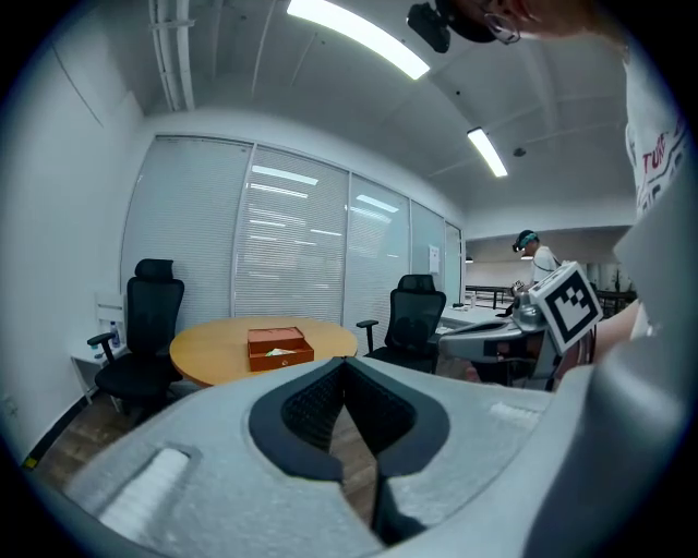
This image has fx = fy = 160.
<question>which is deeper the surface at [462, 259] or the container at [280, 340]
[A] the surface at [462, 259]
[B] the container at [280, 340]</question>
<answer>A</answer>
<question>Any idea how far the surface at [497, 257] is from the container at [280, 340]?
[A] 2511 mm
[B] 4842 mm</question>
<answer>B</answer>
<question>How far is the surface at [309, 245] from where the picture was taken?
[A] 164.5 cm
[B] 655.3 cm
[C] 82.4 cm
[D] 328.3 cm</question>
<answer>A</answer>
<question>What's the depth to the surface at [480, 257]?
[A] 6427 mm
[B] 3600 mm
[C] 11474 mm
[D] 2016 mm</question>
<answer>B</answer>
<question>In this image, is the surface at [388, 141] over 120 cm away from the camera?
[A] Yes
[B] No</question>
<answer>A</answer>
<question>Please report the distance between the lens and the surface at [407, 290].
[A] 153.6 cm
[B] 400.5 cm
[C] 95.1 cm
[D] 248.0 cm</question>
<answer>A</answer>
